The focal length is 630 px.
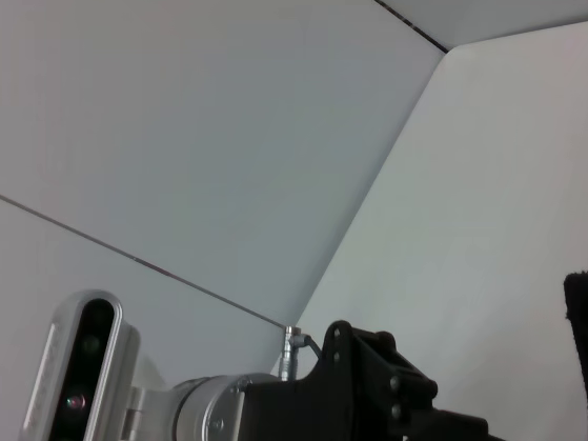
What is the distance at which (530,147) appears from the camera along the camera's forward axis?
56.6 centimetres

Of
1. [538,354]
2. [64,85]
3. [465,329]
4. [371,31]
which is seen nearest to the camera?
[538,354]

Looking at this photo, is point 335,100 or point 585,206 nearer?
point 585,206

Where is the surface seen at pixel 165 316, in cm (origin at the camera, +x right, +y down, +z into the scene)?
(-15.1, 11.3, 75.1)

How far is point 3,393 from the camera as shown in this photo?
0.706 meters

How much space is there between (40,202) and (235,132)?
8.82 inches

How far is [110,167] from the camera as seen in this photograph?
0.700 metres

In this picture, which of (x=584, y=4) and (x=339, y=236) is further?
(x=339, y=236)

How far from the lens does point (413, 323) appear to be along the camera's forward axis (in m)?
0.587

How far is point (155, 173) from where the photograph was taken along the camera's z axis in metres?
0.717

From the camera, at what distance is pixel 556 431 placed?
1.332 feet

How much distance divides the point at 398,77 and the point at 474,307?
1.199 feet

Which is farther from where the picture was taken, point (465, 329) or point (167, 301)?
point (167, 301)

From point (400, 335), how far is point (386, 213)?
178 millimetres

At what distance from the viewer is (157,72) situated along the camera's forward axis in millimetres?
699

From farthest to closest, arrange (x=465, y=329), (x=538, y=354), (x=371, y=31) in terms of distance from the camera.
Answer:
(x=371, y=31) → (x=465, y=329) → (x=538, y=354)

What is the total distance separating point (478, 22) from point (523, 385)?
41.5 cm

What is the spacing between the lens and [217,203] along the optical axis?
2.454 feet

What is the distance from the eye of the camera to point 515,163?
573 millimetres

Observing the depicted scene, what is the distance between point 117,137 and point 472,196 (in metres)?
0.379

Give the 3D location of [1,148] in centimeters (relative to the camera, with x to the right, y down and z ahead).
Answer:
(-29.8, -7.3, 66.0)

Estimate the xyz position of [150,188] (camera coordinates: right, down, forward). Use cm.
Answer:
(-16.1, -3.5, 71.9)

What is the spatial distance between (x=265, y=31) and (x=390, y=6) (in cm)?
15.8
